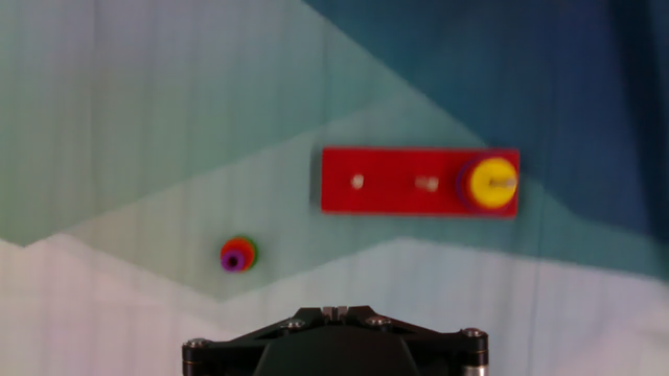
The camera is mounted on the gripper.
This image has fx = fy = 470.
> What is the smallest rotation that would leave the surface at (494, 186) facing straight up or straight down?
2°
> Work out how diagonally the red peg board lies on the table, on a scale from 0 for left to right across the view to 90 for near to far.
1°
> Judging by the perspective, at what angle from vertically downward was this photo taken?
1°
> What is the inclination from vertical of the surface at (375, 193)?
88°
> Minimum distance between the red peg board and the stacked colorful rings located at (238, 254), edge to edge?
7.0cm
